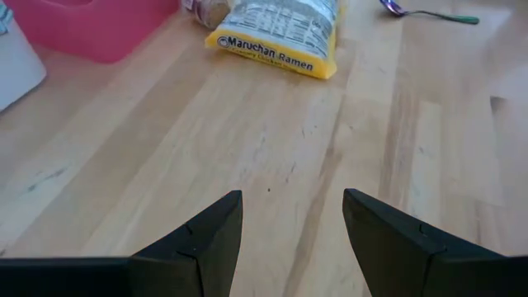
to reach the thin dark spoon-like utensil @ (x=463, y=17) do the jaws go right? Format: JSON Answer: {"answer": true}
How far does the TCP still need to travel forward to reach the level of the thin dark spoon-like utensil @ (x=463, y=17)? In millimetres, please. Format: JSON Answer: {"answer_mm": 298}
